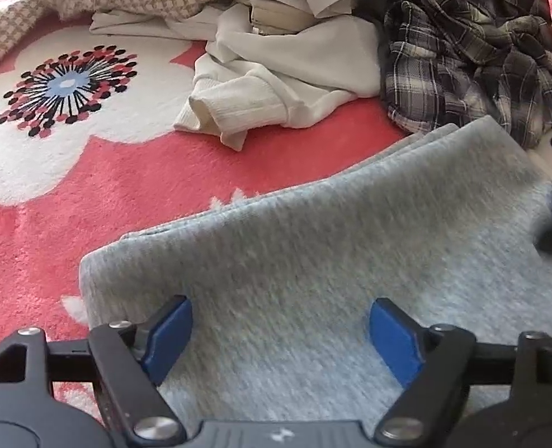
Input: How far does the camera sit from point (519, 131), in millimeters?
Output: The depth is 297 mm.
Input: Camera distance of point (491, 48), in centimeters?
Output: Approximately 32.0 cm.
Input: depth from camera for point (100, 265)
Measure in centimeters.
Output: I'd say 14.7 cm.
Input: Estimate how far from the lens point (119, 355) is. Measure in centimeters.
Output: Maybe 8.5 cm.
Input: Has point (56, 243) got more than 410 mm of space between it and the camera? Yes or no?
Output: No
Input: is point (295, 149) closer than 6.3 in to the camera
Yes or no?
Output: No
